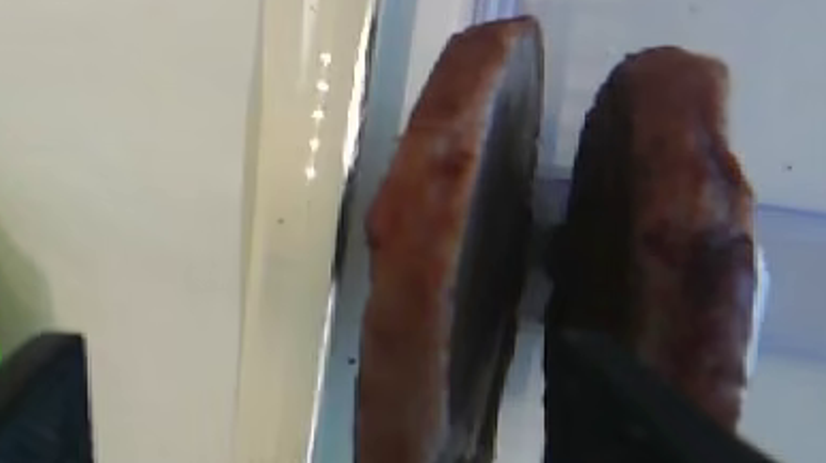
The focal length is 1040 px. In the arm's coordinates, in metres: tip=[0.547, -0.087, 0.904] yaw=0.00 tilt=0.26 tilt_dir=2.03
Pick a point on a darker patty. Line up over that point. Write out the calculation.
Darker patty: pixel (666, 231)
Spot straight below the gripper: (336, 335)
Error right in the image ≈ 0.045 m
Error up in the image ≈ 0.017 m
Image right, in the arm's axes = (cos(yaw), sin(yaw)) = (cos(0.00), sin(0.00)) = (1.000, 0.000)
Image up, in the arm's axes = (-sin(yaw), cos(yaw)) = (0.000, 1.000)
Move = error right × image right + error up × image up = 0.045 × (1.000, 0.000) + 0.017 × (0.000, 1.000) = (0.045, 0.017) m
Target = tip + move = (0.547, -0.087) + (0.045, 0.017) = (0.592, -0.070) m
Length of the move = √(0.045² + 0.017²) = 0.048 m
Lined up to begin with (within 0.02 m)? 0.048 ≥ 0.02, so no
